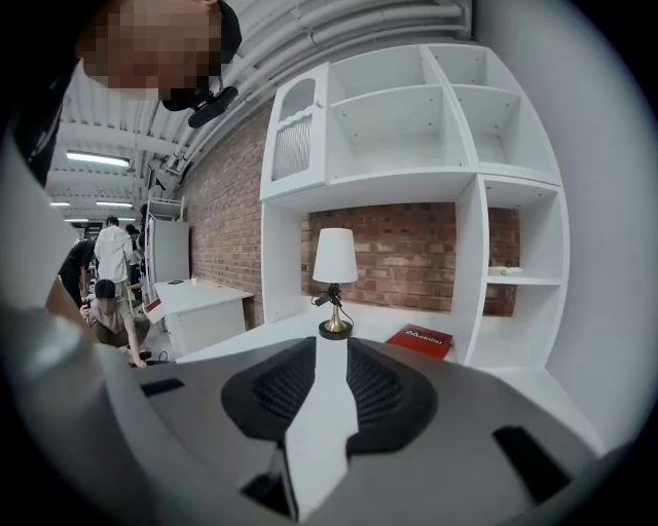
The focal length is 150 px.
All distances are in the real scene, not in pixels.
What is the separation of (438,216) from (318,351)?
69.0 centimetres

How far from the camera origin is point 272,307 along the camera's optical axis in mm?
638

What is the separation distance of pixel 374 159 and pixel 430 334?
735mm

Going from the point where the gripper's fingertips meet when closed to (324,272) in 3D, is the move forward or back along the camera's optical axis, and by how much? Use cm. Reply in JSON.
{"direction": "forward", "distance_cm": 38.3}

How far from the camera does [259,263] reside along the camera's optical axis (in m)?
1.077

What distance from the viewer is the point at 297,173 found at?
1.557ft

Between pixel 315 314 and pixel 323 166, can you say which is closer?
pixel 323 166

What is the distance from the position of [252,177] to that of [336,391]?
4.708 feet

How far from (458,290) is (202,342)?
1394 millimetres

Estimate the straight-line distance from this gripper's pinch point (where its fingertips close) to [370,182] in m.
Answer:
0.436

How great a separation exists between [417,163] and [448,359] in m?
0.715

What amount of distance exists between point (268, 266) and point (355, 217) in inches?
17.97

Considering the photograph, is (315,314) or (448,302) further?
(315,314)

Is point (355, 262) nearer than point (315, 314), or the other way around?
point (355, 262)

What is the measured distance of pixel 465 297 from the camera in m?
0.371

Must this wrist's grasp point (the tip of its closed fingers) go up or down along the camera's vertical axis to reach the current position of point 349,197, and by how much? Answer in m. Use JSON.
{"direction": "up", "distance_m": 0.292}

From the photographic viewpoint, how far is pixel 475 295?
0.305 m

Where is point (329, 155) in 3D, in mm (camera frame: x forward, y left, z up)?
(446, 9, 341)

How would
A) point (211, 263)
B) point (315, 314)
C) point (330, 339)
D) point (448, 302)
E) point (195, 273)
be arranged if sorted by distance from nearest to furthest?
point (330, 339), point (448, 302), point (315, 314), point (211, 263), point (195, 273)

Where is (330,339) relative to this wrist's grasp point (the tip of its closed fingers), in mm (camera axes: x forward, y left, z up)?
(407, -1, -223)

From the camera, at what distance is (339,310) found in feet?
2.287

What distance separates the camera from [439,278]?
1.893 ft

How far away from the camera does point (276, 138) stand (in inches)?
20.69

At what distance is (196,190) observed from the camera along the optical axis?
1785 mm

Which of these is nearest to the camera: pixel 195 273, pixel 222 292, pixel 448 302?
pixel 448 302

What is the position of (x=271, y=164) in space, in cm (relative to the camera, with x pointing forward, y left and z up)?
(53.2, 23.7, 37.9)

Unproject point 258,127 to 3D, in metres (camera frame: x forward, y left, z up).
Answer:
(1.083, 0.673, 1.221)
